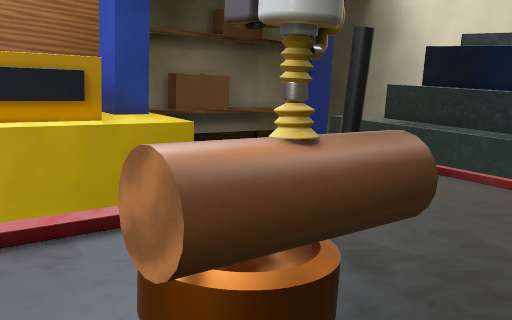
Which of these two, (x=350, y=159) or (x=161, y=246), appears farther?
(x=350, y=159)

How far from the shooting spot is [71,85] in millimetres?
2792

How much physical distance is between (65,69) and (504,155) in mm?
2312

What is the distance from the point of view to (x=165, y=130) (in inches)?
120.08

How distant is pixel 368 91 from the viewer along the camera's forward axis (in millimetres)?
4702

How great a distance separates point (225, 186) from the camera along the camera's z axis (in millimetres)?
187

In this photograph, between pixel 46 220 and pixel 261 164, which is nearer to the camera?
pixel 261 164

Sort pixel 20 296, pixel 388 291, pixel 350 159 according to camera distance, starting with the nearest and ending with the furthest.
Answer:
pixel 350 159, pixel 20 296, pixel 388 291

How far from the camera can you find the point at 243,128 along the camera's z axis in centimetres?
477.8

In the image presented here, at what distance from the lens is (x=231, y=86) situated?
15.090 feet

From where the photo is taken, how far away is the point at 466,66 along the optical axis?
2664 millimetres

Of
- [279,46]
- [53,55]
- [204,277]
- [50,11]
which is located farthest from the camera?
[279,46]

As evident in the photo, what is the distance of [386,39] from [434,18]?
496mm

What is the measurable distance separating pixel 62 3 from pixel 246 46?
165.2cm

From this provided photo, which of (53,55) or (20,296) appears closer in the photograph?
(20,296)

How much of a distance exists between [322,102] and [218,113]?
0.974 m

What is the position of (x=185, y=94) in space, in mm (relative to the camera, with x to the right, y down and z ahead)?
(-598, -556, 4111)

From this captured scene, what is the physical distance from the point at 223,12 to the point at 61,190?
2.242 m

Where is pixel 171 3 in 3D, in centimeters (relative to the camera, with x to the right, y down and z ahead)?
(-70.8, -131.1, 406.0)

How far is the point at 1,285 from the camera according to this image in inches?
18.77

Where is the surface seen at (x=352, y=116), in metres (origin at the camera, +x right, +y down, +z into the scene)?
(0.201, -0.091, 1.010)

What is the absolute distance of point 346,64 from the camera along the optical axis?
4.885m

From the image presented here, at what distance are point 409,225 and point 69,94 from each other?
247.9cm
